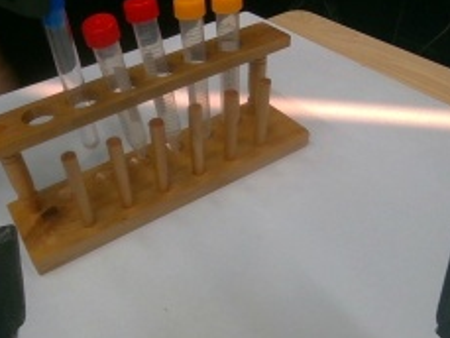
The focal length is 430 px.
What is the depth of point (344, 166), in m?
0.343
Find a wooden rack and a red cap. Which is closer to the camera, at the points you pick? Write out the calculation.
Wooden rack: pixel (71, 215), depth ≈ 30.7 cm
Red cap: pixel (101, 30), depth ≈ 24.8 cm
Depths: 24.8 < 30.7
Closer: red cap
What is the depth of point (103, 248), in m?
0.303
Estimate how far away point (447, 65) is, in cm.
140.5
